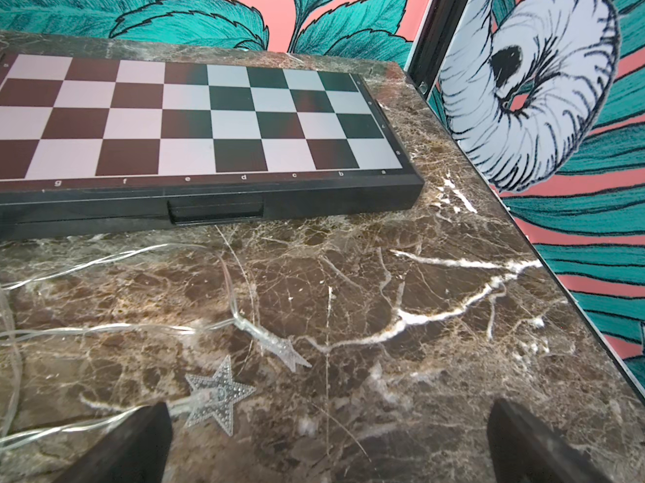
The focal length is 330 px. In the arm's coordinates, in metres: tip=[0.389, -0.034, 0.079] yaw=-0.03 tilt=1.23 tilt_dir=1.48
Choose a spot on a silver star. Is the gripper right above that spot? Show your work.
Silver star: pixel (218, 392)
Spot straight below the gripper: (298, 471)
Gap right in the picture: about -0.040 m
Gap up in the picture: about 0.027 m
Picture right, in the arm's axes = (cos(yaw), sin(yaw)) = (cos(-0.03), sin(-0.03)) = (1.000, -0.030)
Picture up, in the arm's axes = (-sin(yaw), cos(yaw)) = (0.030, 1.000)
Move = gap right * picture right + gap up * picture up = -0.040 * (1.000, -0.030) + 0.027 * (0.030, 1.000) = (-0.039, 0.028) m
Target = tip + move = (0.389, -0.034) + (-0.039, 0.028) = (0.350, -0.006) m
Length of the move = sqrt((-0.039)^2 + 0.028^2) = 0.048 m
Lined up (within 0.02 m)? 0.048 >= 0.02, so no
